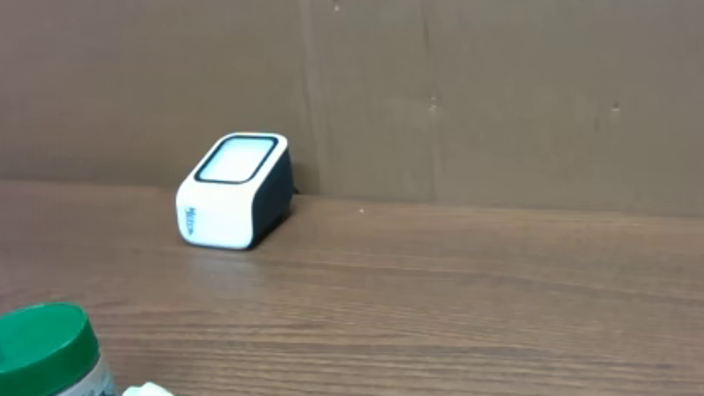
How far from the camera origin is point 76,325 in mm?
325

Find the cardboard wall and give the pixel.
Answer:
(566,57)

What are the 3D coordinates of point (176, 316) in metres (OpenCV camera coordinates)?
(-0.145, 0.100, 0.483)

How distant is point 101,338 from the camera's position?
46.5cm

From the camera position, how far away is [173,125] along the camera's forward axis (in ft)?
2.501

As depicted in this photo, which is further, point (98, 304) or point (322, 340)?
point (98, 304)

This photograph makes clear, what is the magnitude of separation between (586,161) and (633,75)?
3.85 inches

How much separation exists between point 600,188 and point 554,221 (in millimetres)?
63

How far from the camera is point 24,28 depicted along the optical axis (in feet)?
2.618

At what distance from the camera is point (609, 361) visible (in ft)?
1.192

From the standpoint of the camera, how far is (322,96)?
662mm

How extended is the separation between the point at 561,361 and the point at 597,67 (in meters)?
0.310

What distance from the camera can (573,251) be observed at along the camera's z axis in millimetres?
509

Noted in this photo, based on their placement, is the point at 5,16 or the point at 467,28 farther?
the point at 5,16

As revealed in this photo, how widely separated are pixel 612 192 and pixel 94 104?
677 mm

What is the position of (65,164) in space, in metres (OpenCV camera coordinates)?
(-0.413, -0.047, 0.869)

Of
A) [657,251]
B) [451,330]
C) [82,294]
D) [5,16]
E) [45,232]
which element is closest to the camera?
[451,330]

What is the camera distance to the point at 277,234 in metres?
0.616
